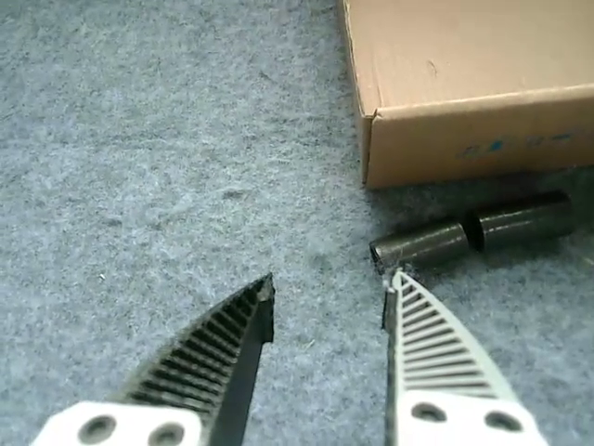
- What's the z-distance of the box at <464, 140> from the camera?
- 0.146 m from the camera.
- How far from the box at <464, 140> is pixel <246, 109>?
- Estimated: 0.110 m.
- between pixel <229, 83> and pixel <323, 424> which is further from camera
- Pixel <229, 83> is further.
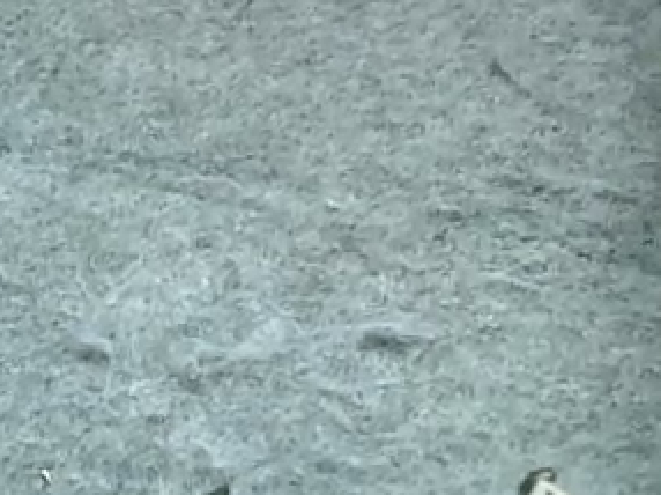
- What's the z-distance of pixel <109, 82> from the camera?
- 0.245 m from the camera.
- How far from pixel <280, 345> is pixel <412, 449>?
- Estimated: 0.034 m.
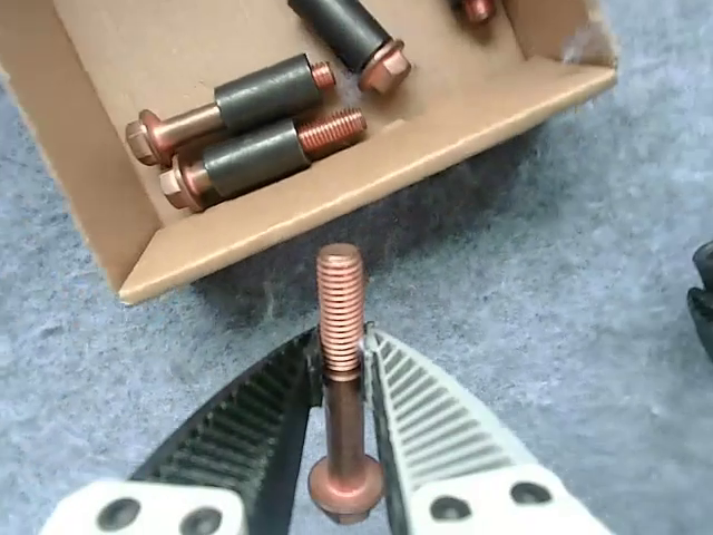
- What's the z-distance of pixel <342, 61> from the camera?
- 0.173 m from the camera.
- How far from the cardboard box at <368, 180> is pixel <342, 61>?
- Estimated: 0.059 m.
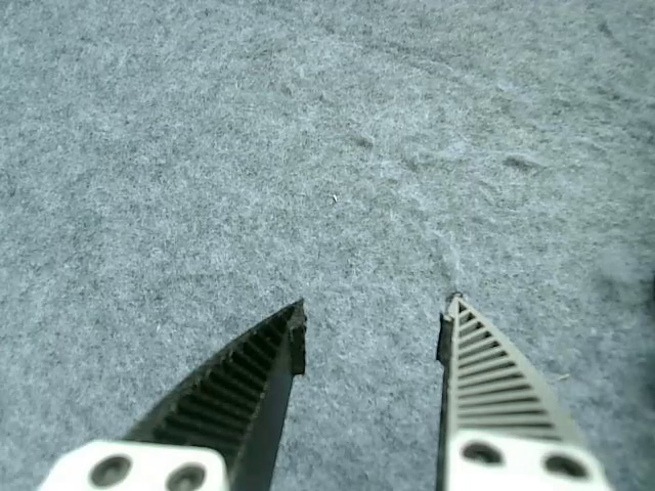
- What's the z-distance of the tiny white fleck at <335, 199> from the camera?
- 0.181 m from the camera.
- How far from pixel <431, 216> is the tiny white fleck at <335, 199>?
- Estimated: 0.038 m.
